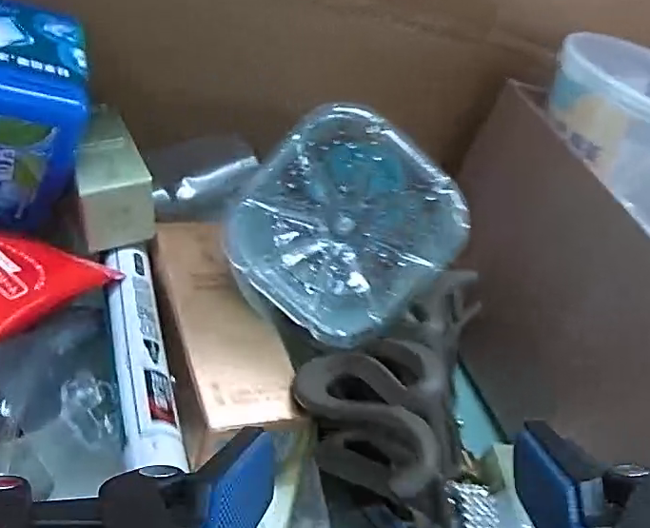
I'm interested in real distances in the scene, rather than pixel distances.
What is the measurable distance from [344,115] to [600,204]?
0.127 m

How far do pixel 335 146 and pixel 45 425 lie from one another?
0.344 ft

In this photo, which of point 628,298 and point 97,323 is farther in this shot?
point 628,298

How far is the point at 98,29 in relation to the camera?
0.238 metres

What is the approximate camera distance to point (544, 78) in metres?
0.341

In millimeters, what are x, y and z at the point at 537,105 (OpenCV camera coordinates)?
(95, -72, 306)

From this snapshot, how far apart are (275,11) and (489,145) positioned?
0.402ft

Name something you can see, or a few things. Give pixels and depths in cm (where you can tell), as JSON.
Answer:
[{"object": "clear plastic cup", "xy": [645, 125]}, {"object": "white marker", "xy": [144, 352], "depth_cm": 18.7}, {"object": "gold box", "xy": [226, 337], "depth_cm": 20.0}, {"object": "cardboard divider", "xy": [637, 310], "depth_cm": 24.7}, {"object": "clear water bottle", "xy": [347, 219]}]

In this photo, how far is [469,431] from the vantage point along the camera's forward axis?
0.301m

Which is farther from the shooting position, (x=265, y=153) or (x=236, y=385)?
(x=265, y=153)

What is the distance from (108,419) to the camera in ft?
0.592

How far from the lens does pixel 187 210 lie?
0.845 ft

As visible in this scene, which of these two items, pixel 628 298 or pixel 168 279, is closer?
pixel 168 279

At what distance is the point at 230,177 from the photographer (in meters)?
0.270

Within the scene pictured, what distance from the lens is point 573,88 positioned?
0.909 feet

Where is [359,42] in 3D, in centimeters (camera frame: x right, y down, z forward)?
(1.3, -9.2, 28.8)

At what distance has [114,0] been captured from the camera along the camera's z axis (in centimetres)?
23.3

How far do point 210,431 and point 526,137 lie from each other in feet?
0.649
